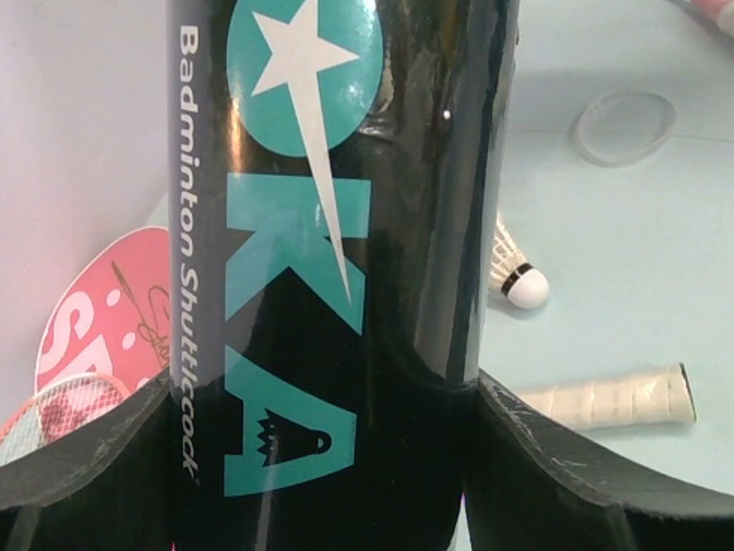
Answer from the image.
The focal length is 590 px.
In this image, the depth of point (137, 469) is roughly 9.3cm.
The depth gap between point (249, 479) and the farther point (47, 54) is 51.6cm.
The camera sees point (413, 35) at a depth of 8.7cm.
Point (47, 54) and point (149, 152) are 15.1cm apart.
